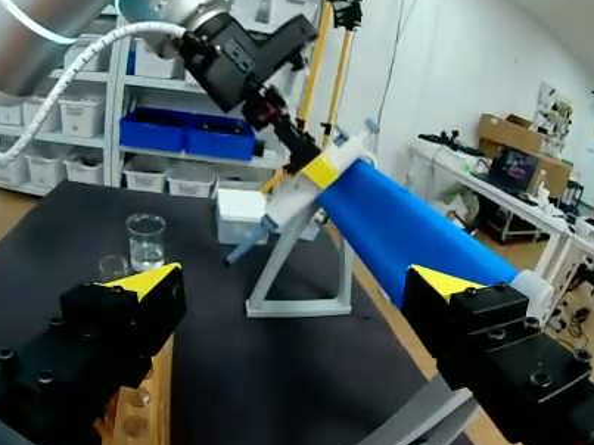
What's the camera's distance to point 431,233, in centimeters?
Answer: Close to 19.6 cm.
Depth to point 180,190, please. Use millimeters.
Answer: Looks like 1926 mm.
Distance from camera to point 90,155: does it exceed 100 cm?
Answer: Yes
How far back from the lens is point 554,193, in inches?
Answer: It's about 98.1 in away.
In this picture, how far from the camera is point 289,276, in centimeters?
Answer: Roughly 56.0 cm.
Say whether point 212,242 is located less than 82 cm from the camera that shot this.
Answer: Yes
